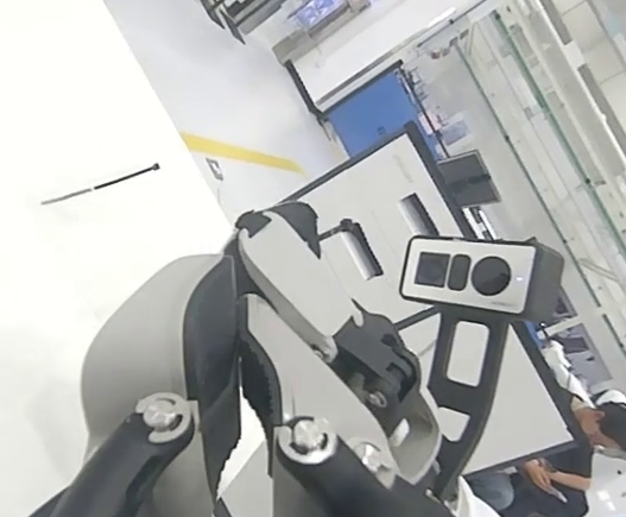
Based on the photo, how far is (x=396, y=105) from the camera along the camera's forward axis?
467.3cm

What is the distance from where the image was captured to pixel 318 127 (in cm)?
471.2

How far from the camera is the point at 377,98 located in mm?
4696

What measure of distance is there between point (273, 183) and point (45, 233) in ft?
8.813

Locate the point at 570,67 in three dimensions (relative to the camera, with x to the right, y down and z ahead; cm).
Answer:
(208.1, -156.0, 487.0)

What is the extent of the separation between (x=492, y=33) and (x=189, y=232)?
16.905ft

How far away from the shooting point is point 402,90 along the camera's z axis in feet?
15.278

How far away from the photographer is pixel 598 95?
493.4 centimetres

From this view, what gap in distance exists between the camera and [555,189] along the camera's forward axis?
503.5 centimetres

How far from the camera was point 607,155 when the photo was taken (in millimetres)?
4914

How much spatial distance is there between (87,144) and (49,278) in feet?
0.499

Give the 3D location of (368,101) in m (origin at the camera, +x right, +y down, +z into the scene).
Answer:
(0.447, -1.308, 4.716)

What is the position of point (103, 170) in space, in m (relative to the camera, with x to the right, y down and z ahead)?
(-0.168, -0.070, 0.414)

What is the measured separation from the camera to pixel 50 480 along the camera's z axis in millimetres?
232

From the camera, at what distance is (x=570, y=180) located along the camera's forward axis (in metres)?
5.005

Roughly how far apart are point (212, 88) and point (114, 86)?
2.389m
